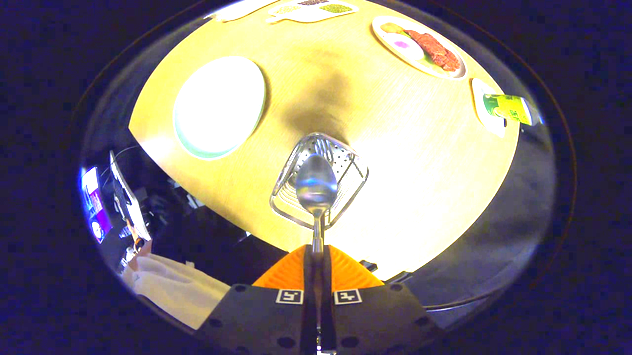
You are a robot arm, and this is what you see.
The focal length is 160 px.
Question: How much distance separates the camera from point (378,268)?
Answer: about 12.4 inches

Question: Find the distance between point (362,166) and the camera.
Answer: about 9.0 inches

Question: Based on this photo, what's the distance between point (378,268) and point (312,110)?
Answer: about 15.6 inches

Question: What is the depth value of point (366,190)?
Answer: about 9.7 inches

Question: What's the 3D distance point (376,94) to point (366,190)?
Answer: about 6.6 inches

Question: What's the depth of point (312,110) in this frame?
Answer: about 8.2 inches

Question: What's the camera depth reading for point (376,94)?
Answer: about 7.5 inches

